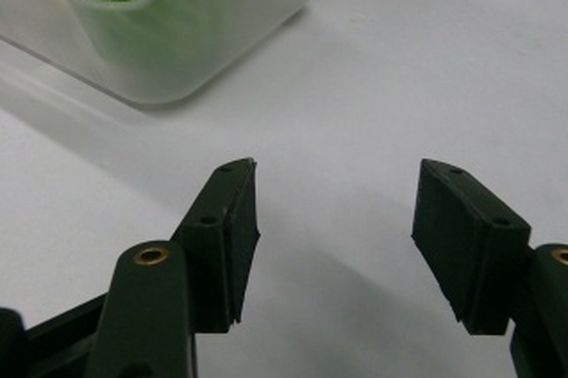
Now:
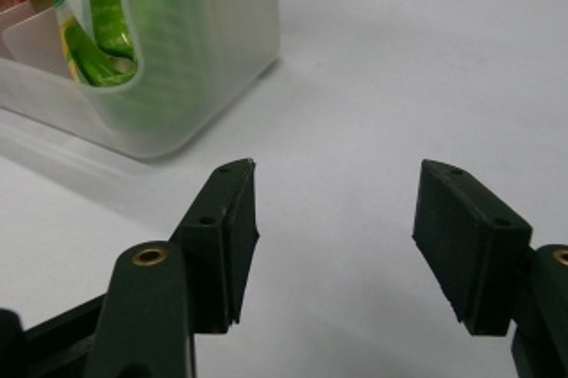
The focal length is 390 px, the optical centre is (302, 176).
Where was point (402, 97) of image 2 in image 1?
[451, 74]
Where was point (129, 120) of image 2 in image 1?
[130, 51]
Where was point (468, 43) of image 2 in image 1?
[521, 24]
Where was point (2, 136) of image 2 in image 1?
out of view
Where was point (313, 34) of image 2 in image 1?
out of view
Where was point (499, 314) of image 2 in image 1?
on the gripper
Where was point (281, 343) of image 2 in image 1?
[316, 366]
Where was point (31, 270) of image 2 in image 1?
out of view
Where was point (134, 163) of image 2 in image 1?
[126, 108]
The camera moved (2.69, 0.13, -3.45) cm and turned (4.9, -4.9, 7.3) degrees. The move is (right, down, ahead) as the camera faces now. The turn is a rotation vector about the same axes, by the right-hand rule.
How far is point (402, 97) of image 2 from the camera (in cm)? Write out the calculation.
Same point in image 1: (451, 74)
Lens distortion: small
Without the rotation = (451, 74) rotated by (-4.9, 4.9, -7.3) degrees = (474, 86)
Parallax in x = 474 − 402 = 72 px
Pixels from centre = 474 − 302 = 172 px
Depth = (focal length × move right − pixels from centre × move ahead) ÷ parallax = (390 × 2.69 − 172 × (-3.45)) ÷ 72 = (1049.1 − (-593.4)) ÷ 72 = 1642.5 ÷ 72 = 22.8 cm
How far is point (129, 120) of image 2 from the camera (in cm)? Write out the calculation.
Same point in image 1: (130, 51)
Lens distortion: small
Without the rotation = (130, 51) rotated by (-4.9, 4.9, -7.3) degrees = (160, 110)
Parallax in x = 160 − 129 = 31 px
Pixels from centre = 160 − 302 = -142 px
Depth = (focal length × move right − pixels from centre × move ahead) ÷ parallax = (390 × 2.69 − (-142) × (-3.45)) ÷ 31 = (1049.1 − 489.9) ÷ 31 = 559.2 ÷ 31 = 18.0 cm
